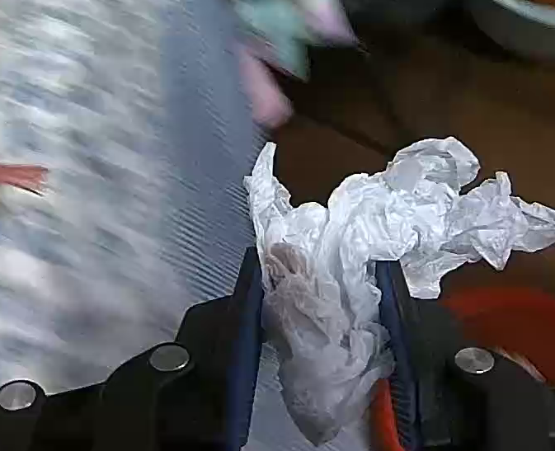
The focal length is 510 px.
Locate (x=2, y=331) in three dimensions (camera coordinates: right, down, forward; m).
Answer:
(-0.107, 0.045, 0.177)

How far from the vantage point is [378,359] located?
0.115m

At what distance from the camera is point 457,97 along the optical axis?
775 mm

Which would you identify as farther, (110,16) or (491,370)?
(110,16)

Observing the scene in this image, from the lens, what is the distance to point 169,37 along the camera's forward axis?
1.463 ft

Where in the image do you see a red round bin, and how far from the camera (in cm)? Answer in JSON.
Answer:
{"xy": [532, 330], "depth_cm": 46.8}

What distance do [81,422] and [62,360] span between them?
0.399 feet

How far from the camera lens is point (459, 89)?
30.74 inches

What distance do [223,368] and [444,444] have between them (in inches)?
1.54

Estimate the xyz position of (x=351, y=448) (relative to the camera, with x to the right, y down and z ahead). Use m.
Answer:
(0.062, 0.203, 0.424)

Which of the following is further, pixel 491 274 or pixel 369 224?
pixel 491 274

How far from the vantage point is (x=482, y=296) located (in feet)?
1.470

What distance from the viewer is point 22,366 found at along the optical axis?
0.556 ft

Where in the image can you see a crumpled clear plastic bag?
(401, 218)

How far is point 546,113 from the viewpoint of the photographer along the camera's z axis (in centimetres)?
71.5

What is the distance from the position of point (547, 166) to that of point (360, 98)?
0.329 meters

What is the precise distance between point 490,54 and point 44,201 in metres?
0.805

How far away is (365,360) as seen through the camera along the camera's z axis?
0.368 feet

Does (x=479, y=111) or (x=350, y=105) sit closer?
(x=479, y=111)
